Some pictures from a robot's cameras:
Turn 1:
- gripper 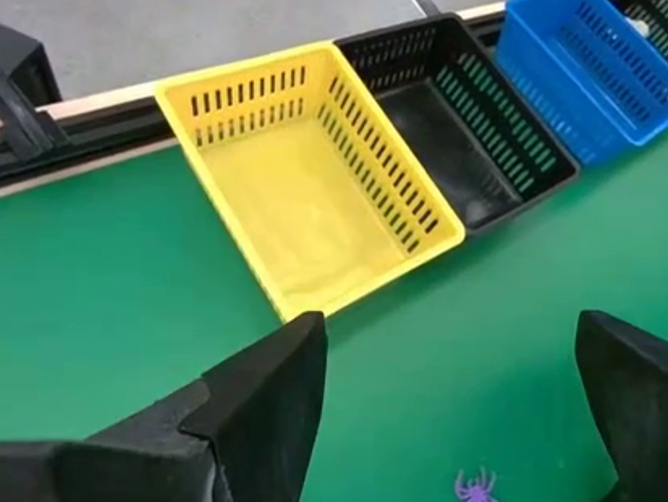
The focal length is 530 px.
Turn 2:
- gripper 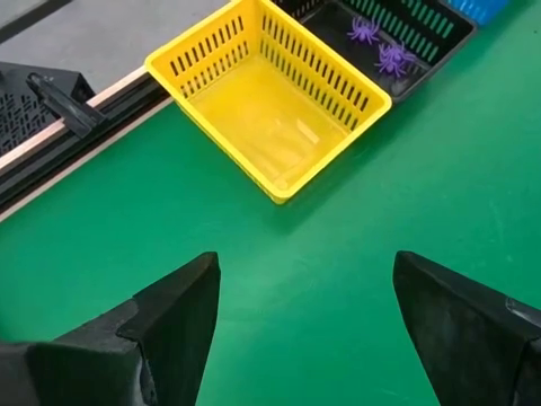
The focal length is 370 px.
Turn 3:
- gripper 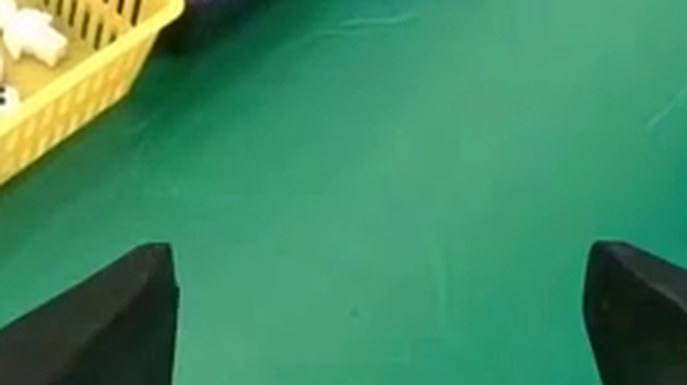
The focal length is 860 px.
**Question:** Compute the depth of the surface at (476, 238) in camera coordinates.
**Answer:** 33.1 centimetres

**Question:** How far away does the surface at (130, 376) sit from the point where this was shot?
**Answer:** 8.6 centimetres

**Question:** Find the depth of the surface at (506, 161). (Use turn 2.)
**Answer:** 30.5 centimetres

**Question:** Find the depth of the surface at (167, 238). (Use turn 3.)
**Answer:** 29.4 centimetres

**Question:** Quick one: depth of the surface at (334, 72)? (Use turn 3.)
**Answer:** 35.2 centimetres

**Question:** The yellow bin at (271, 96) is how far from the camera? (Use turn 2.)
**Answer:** 31.7 centimetres

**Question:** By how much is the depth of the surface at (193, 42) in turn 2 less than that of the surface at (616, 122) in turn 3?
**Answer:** 10.9 centimetres

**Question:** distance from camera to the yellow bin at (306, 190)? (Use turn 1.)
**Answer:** 33.8 centimetres

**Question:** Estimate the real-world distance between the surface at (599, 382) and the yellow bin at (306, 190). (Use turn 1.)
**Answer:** 26.3 centimetres

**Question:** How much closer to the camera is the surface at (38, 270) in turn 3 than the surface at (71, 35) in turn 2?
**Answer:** 100.3 centimetres

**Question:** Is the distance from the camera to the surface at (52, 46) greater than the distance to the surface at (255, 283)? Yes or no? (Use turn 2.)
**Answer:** Yes

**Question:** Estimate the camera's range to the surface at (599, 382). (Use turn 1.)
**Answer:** 9.1 centimetres

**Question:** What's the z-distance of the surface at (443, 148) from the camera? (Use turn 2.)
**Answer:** 30.9 centimetres

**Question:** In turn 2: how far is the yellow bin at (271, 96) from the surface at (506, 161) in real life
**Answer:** 20.7 centimetres

